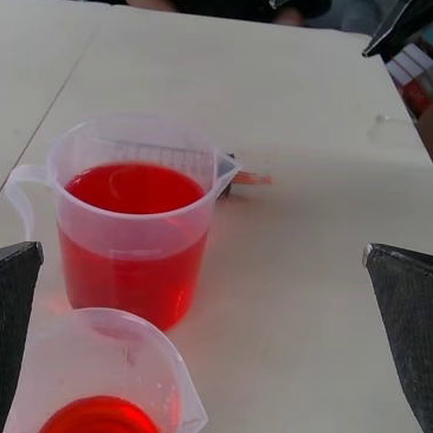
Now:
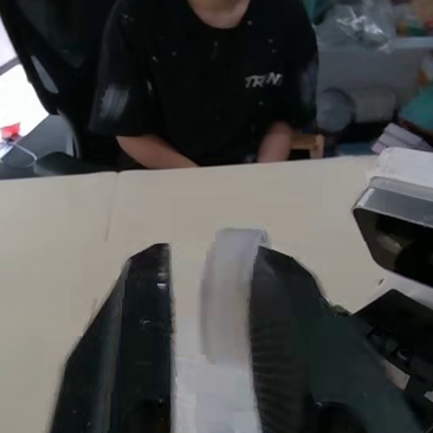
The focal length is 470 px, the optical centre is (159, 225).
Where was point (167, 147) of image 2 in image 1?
[171, 6]
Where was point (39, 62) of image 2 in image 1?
out of view
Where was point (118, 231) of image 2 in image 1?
[96, 48]
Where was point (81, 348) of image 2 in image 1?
on the gripper
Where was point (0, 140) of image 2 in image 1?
out of view
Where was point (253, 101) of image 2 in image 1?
out of view
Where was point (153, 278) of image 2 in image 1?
on the gripper
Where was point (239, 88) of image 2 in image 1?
out of view
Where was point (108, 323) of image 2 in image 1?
on the gripper
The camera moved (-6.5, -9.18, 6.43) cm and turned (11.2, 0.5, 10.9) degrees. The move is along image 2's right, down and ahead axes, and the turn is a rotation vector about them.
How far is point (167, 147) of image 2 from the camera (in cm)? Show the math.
Match in image 1: (171, 6)
Lens distortion: small
With the camera's turn undone = (171, 6) rotated by (-11.2, -0.5, -10.9) degrees = (136, 111)
Disparity in y = 111 - 147 = -36 px
Pixels from centre = 111 - 225 = -114 px
Depth = (focal length * move down - pixels from centre * move ahead) / disparity = (470 * (-9.18) - (-114) * 6.43) / (-36) = (-4314.6 - (-733.02)) / (-36) = -3581.58 / (-36) = 99.5 cm
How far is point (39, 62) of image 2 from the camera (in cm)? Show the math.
Match in image 1: out of view, so can't triangulate
Estimated depth ~ 111.1 cm
